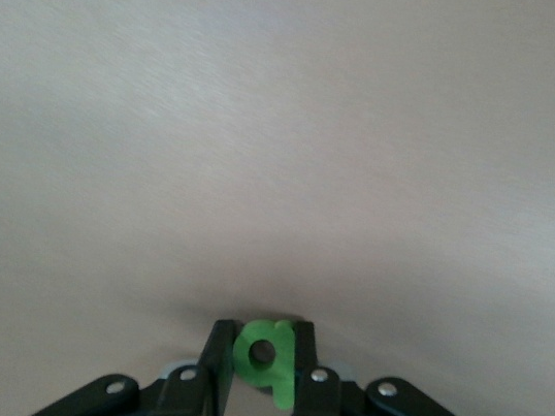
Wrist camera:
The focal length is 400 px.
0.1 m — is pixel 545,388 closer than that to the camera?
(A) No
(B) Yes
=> (A)
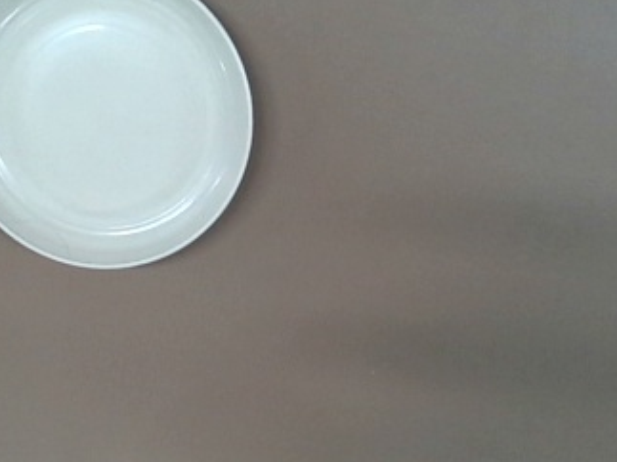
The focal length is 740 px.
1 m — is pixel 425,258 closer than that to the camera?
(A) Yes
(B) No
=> (A)
